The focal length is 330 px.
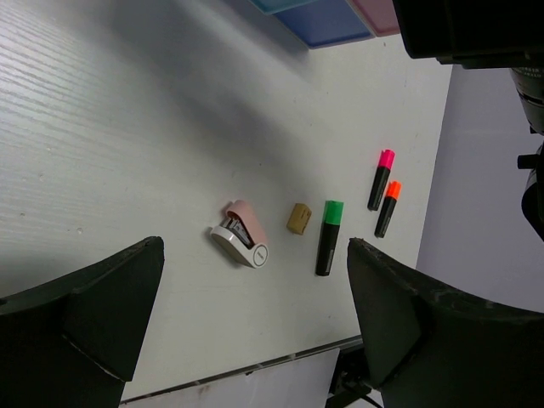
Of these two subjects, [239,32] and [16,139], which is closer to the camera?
[16,139]

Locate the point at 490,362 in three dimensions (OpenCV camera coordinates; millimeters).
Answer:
(38, 26, 56)

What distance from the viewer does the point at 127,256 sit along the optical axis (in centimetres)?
11.6

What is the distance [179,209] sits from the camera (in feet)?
0.924

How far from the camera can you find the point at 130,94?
23.8 centimetres

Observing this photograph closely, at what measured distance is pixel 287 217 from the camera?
0.395 metres

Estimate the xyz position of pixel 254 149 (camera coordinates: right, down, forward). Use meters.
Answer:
(-0.011, -0.059, 0.339)

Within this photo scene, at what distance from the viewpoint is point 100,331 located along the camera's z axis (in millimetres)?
96

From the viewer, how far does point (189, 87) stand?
27.3 cm

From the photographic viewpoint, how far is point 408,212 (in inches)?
28.00

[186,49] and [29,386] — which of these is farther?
[186,49]

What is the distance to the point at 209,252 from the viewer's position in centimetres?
31.3

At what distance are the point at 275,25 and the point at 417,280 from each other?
12.64 inches

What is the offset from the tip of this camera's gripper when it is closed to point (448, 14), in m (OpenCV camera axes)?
(0.090, -0.106, 0.003)

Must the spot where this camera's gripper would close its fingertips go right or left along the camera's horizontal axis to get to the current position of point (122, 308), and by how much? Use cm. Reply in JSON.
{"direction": "left", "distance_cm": 4.2}

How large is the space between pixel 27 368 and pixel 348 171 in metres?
0.465

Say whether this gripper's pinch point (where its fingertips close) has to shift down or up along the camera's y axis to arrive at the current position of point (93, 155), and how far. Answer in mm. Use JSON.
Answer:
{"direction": "up", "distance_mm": 51}

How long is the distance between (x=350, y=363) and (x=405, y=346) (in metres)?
0.543

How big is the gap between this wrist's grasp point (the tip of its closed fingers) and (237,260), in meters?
0.185

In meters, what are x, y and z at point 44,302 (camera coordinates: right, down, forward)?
(-0.051, 0.022, 0.076)

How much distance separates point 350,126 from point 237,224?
261mm

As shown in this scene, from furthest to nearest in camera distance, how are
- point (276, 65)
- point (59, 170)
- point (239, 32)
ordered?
point (276, 65), point (239, 32), point (59, 170)

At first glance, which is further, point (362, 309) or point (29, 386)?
point (362, 309)

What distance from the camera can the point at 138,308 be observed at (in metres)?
0.123

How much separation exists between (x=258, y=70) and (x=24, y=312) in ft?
1.010

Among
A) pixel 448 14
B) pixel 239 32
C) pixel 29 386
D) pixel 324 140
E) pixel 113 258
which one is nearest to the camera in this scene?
pixel 29 386

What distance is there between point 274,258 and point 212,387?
0.484 ft
